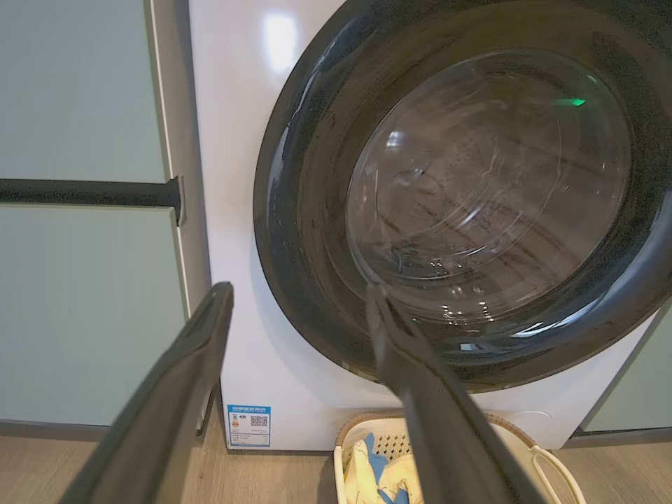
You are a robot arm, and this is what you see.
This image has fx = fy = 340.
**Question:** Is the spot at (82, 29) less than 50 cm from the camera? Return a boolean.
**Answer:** True

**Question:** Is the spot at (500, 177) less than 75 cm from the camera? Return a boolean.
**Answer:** True

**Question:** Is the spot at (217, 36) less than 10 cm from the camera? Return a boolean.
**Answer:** False

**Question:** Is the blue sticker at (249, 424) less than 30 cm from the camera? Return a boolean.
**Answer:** False

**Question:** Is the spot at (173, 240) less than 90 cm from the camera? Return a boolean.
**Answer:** True

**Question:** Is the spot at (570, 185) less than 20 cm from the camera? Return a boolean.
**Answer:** False

